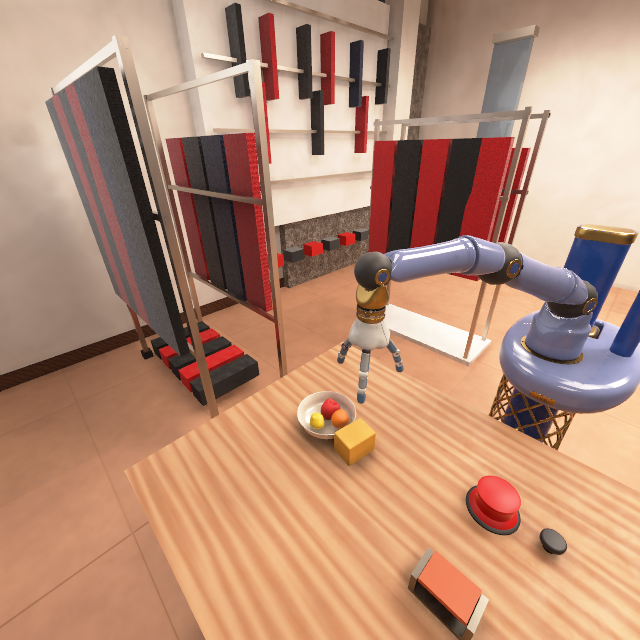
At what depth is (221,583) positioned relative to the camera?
0.59 meters

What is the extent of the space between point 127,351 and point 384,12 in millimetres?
4361

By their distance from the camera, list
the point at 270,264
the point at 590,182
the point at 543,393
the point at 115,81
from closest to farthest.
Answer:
the point at 543,393 < the point at 115,81 < the point at 270,264 < the point at 590,182

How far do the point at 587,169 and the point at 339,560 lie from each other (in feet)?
15.42

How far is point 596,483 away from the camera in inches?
29.60

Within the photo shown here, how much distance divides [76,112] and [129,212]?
51.9cm

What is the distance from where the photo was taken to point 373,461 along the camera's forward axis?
2.676 ft

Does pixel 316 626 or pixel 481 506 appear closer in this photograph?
pixel 316 626

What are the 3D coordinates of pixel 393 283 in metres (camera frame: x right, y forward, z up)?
(0.926, 3.953, 0.460)

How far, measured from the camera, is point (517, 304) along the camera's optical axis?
3380 millimetres

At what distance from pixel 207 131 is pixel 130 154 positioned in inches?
66.02

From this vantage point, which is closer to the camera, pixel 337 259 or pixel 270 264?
pixel 270 264

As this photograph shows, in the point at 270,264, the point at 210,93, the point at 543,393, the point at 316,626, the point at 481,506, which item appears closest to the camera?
the point at 316,626

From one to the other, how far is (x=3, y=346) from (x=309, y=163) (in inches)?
120.59

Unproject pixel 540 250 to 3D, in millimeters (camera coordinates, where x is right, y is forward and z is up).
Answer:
(2902, 4128, 915)

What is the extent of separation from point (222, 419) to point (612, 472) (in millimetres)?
2036

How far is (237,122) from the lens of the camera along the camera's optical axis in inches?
105.99

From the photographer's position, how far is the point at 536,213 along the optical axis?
13.182 feet

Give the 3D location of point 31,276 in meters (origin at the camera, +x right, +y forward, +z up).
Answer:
(-2.048, 2.226, 0.309)

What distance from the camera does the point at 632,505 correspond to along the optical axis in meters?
0.70

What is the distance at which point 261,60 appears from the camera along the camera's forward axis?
2.66 metres

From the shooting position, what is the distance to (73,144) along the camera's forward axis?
161.8 cm

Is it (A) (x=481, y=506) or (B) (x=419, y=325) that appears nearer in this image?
(A) (x=481, y=506)
